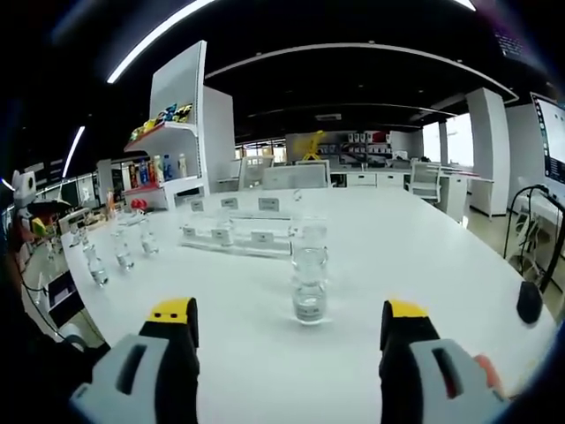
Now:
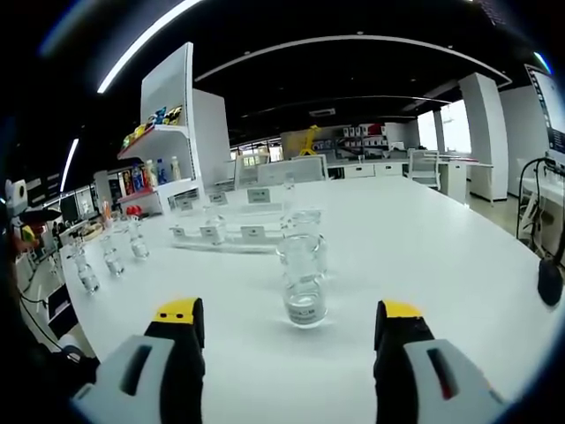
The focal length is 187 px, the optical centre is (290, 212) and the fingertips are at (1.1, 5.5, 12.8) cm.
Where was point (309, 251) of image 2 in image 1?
[318, 262]
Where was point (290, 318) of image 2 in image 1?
[297, 316]
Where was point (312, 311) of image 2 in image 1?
[316, 310]
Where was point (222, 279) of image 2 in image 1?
[233, 279]
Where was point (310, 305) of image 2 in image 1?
[314, 305]
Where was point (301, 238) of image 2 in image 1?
[312, 252]
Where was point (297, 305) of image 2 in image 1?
[303, 304]
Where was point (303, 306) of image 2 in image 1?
[308, 306]
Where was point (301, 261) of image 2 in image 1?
[311, 269]
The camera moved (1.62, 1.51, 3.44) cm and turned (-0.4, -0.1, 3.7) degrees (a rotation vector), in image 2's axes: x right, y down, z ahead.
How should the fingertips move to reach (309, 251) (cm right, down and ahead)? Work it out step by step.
Match in image 1: (318, 262)
Lens distortion: small
With the camera's turn undone = (318, 262) rotated by (0.4, 0.1, -3.7) degrees = (321, 259)
Disparity in x = 321 - 309 = 12 px
Pixels from centre = 321 - 290 = 31 px
Depth = (focal length · move right - pixels from centre · move ahead) / disparity = (187 · 1.62 - 31 · 3.44) / 12 = (302.94 - 106.64) / 12 = 196.3 / 12 = 16.4 cm
Right of the camera = (x - centre x) · depth / focal length = (309 - 290) · 16.4 / 187 = 1.7 cm
Down from the camera = (y - centre y) · depth / focal length = (251 - 212) · 16.4 / 187 = 3.4 cm
From the fingertips = (right, down, depth) - fingertips = (1.7, 3.4, 16.4) - (1.1, 5.5, 12.8) = (0.6, -2.1, 3.6) cm
Is that point where the fingertips would close? no
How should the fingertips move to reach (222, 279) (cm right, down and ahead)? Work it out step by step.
Match in image 1: (233, 279)
Lens distortion: too large to triangulate
Depth ≈ 27.0 cm
Right of the camera ≈ -10.9 cm
Down from the camera ≈ 10.6 cm
From the fingertips = (right, down, depth) - fingertips = (-10.9, 10.6, 27.0) - (1.1, 5.5, 12.8) = (-12.0, 5.1, 14.2) cm
Is that point where the fingertips would close? no
